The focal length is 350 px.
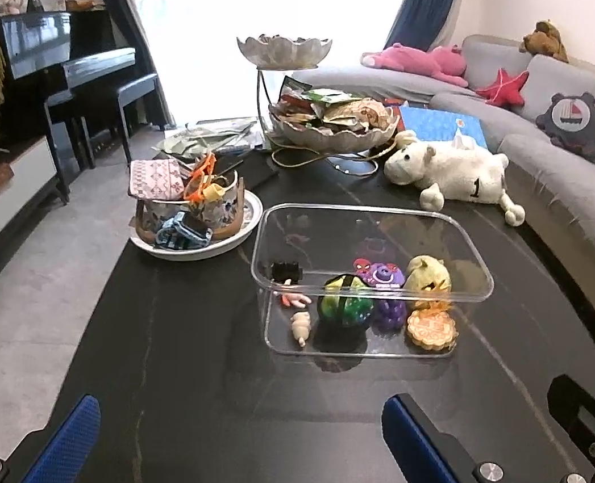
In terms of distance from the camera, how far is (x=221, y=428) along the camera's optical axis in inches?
10.66

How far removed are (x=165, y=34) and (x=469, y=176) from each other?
2.567 meters

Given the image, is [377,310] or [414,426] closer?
[414,426]

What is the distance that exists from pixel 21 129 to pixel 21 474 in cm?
191.9

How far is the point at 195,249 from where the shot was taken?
459 millimetres

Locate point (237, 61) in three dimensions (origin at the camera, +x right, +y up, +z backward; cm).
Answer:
(-40.5, 143.1, -247.5)

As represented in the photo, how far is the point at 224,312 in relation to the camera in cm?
39.2

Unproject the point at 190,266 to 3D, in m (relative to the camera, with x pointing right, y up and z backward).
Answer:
(-0.145, -0.033, -0.461)

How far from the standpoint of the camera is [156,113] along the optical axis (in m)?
2.512

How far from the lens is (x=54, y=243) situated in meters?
1.244

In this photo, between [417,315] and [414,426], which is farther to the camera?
[417,315]

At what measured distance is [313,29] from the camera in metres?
2.406

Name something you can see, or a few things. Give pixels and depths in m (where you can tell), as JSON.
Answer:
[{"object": "yellow plush", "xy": [425, 276], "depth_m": 0.375}, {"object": "white plush sheep", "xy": [454, 173], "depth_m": 0.623}, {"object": "purple grape-like toy", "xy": [388, 314], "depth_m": 0.369}, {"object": "green ball", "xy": [345, 301]}, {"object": "clear plastic box", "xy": [371, 242]}, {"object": "white plate", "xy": [248, 224]}]

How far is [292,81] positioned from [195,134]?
1.006 feet

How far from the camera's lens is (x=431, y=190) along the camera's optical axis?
0.572m

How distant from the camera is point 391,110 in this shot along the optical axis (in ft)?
2.492

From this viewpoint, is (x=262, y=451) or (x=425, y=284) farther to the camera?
(x=425, y=284)

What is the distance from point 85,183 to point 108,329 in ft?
5.808
